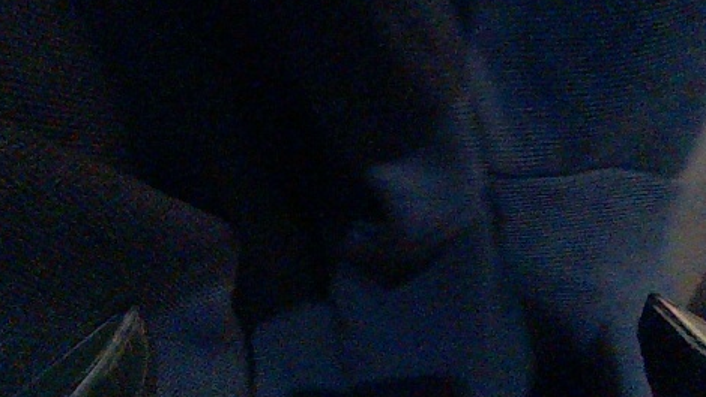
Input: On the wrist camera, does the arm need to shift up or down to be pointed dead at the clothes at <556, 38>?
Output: Up.
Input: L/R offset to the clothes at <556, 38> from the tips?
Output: 2.8 centimeters to the right.
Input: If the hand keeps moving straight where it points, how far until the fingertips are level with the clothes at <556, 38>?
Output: 1.8 centimeters.
